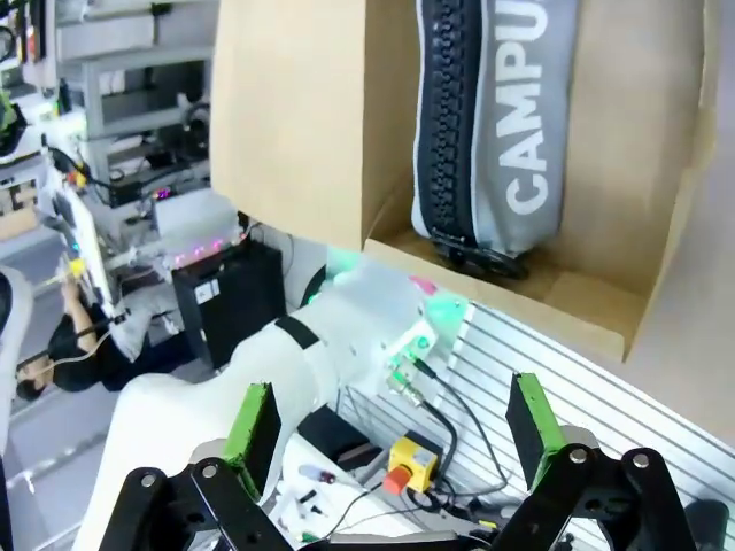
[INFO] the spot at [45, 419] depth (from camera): 2531 millimetres
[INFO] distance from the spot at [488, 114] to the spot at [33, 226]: 2730 millimetres
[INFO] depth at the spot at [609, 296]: 237 millimetres
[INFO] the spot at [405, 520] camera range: 667 millimetres
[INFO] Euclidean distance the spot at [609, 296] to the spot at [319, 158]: 211 millimetres
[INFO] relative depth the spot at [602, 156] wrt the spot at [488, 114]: 37 millimetres
